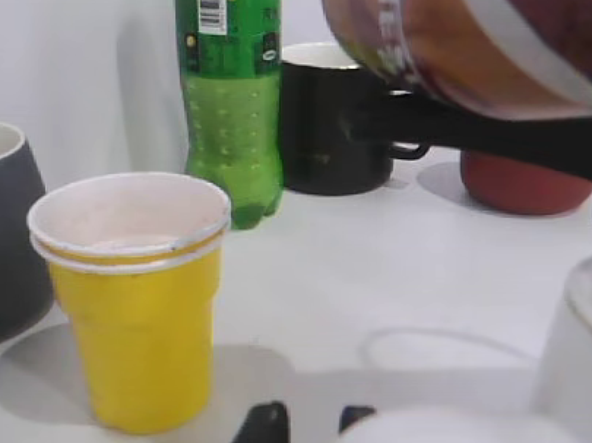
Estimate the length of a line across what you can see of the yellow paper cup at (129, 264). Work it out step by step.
Physical size ≈ 10.2 cm
Endpoints: (129, 173), (129, 433)
Apparent size = 433 − 173 = 260 px
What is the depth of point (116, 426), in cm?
27.6
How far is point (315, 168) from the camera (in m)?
0.48
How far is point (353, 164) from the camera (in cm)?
47.7
